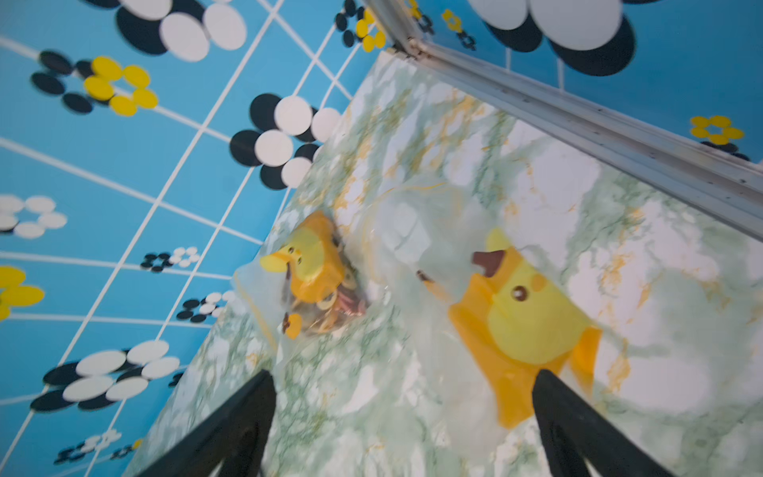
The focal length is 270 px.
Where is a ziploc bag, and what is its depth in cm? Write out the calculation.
Position in the image: (298, 287)
Edge pixels: (279, 249), (327, 332)
Apparent size = √((327 - 279)² + (332 - 249)²) = 96 px
Real size ≈ 11.7 cm
Depth = focal length · real size / apparent size = 270 · 11.7 / 96 = 32.9 cm
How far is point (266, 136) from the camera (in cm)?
42.0
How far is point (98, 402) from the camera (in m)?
0.481
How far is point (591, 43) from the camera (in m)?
0.225
